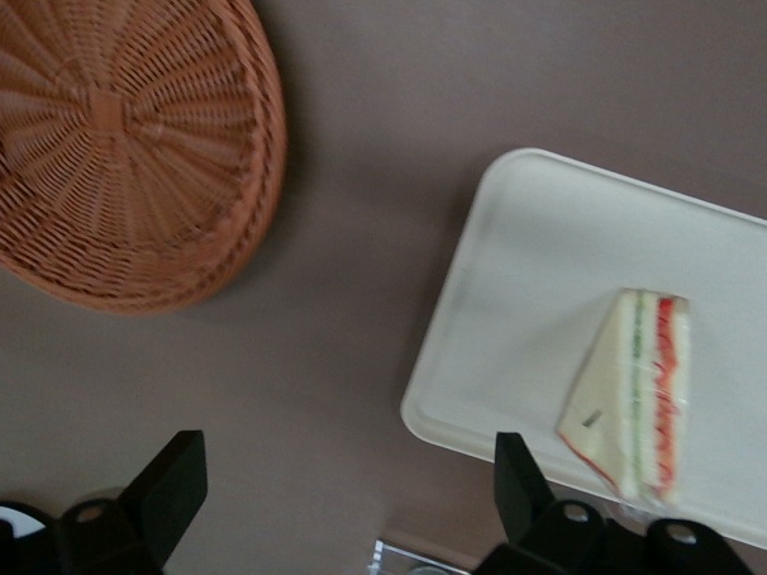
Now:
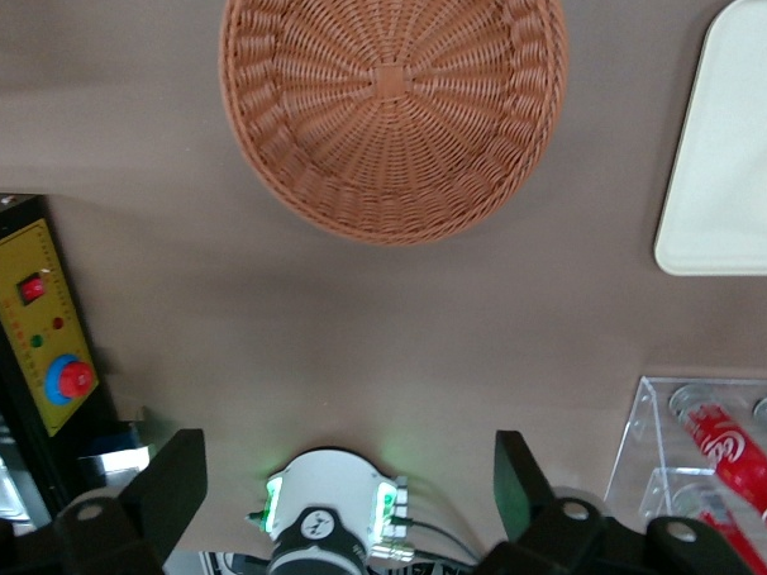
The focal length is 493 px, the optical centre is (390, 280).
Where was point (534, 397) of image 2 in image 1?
[260, 521]
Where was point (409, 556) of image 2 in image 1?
out of view
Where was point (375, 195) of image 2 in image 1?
[88, 240]
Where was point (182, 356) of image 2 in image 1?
out of view
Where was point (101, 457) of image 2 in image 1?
out of view
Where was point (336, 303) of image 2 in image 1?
[43, 345]
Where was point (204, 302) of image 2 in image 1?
out of view
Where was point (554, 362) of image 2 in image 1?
[285, 491]
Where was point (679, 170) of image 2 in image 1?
[439, 322]
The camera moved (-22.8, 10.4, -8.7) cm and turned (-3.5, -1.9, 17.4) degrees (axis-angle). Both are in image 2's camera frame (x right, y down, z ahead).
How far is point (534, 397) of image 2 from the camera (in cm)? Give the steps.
Same point in image 1: (260, 521)
Lens distortion: small
With the camera's turn undone = (260, 521) rotated by (3.5, 1.9, -17.4) degrees = (351, 508)
Shift in x = 351 - 534 = -183 px
Pixels from centre = 351 - 390 = -39 px
Depth = (focal length * move right - pixels from centre * move ahead) / shift = (493 * (-22.8) - (-39) * (-8.7)) / (-183) = (-11240.4 - 339.3) / (-183) = -11579.7 / (-183) = 63.3 cm
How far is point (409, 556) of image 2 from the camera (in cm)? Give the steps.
Same point in image 1: out of view, so can't triangulate
Depth by eye ≈ 76.6 cm
